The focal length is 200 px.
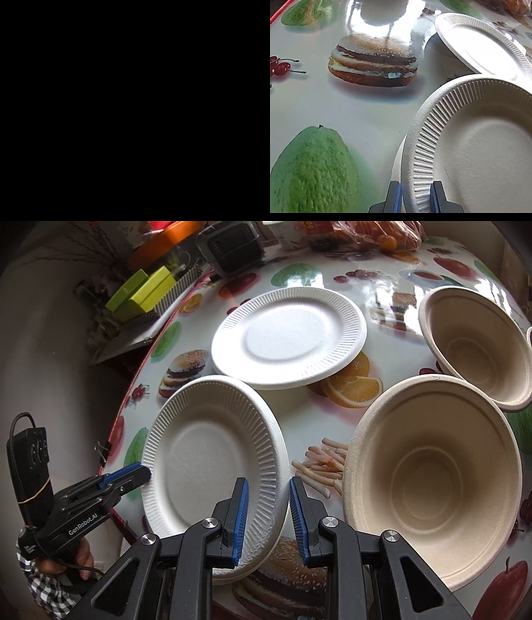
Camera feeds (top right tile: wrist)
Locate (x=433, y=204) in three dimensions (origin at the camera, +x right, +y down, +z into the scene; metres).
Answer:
(0.017, 0.053, 0.099)

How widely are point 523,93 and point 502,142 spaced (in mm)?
53

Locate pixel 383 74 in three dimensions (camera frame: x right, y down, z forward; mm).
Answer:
(-18, -32, 200)

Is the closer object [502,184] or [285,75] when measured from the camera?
[502,184]

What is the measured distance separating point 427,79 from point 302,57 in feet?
0.444

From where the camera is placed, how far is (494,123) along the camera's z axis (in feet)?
0.532

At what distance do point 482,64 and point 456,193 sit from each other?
0.560 feet

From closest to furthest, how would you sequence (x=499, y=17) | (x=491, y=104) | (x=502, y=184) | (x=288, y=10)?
(x=502, y=184) → (x=491, y=104) → (x=288, y=10) → (x=499, y=17)

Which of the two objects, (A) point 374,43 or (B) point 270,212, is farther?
(A) point 374,43

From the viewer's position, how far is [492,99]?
0.164 metres

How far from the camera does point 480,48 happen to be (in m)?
0.264

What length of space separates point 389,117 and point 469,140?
0.228ft

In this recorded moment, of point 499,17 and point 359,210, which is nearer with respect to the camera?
point 359,210

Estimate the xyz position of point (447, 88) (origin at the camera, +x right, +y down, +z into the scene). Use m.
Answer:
(0.036, -0.014, 0.151)

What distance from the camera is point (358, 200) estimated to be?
129mm

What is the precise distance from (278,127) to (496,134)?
0.612 feet

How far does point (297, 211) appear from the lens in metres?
0.115

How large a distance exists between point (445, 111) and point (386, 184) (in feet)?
0.230

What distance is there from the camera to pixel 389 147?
158 millimetres

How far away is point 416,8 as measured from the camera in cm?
29.8

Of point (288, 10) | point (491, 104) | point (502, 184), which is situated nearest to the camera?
point (502, 184)

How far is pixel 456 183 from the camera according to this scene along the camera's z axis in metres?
0.132

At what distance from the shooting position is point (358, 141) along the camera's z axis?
15.5 cm
